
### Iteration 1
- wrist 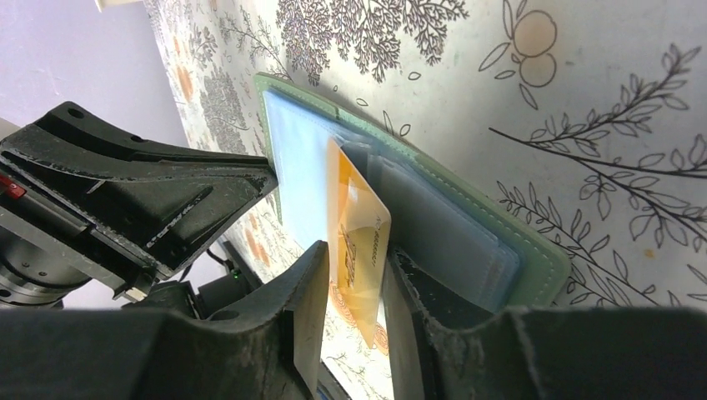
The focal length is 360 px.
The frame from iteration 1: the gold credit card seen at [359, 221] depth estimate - 14 centimetres

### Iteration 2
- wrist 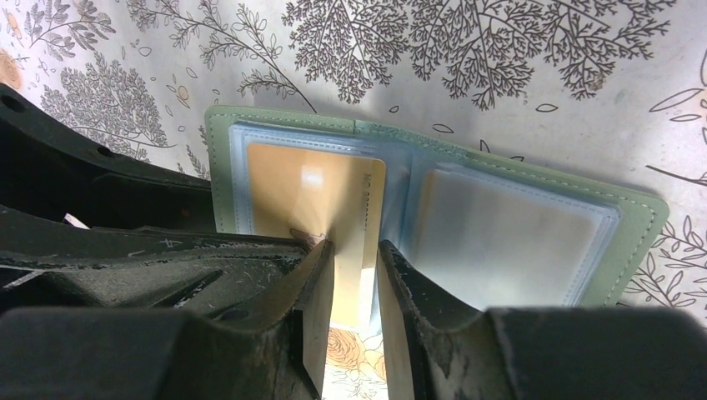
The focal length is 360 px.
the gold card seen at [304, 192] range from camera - 14 centimetres
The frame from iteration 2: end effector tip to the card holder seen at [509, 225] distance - 6 centimetres
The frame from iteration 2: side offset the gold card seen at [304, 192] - 2 centimetres left
